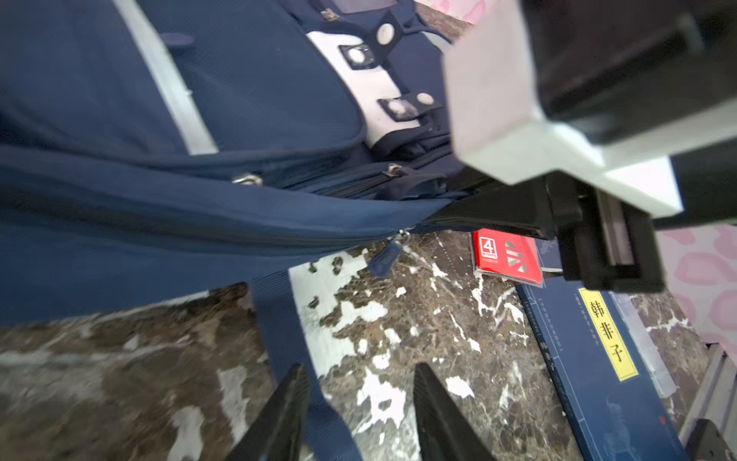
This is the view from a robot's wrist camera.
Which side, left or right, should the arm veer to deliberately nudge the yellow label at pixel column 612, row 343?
Right
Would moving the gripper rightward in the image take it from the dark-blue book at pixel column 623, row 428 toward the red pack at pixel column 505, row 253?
No
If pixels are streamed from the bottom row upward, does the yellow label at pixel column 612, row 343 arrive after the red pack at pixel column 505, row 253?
No
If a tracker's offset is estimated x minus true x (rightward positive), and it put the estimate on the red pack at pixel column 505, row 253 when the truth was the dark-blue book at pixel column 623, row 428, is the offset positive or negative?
Negative
